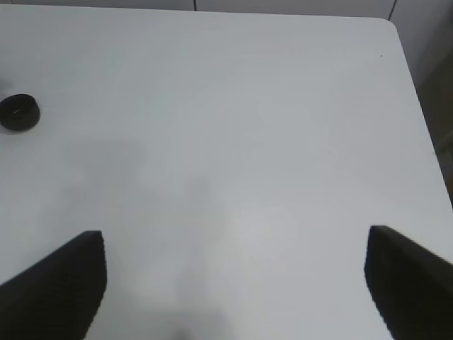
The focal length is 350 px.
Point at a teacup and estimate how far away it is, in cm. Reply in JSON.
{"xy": [18, 113], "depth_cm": 50.3}
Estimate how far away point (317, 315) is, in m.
0.375
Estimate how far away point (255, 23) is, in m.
0.711
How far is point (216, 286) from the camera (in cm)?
38.7
